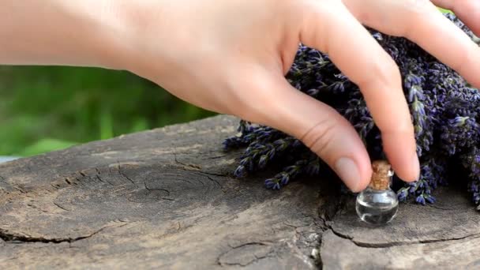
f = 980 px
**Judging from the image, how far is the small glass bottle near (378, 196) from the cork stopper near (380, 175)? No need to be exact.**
8 mm

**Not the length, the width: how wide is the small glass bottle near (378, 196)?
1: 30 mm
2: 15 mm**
2

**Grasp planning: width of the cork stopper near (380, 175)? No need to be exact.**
8 mm

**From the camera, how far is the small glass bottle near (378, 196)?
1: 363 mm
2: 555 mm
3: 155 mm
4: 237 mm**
1

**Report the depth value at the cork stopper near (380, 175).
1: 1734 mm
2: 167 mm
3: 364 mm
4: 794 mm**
3

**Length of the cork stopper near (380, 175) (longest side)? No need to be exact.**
11 mm

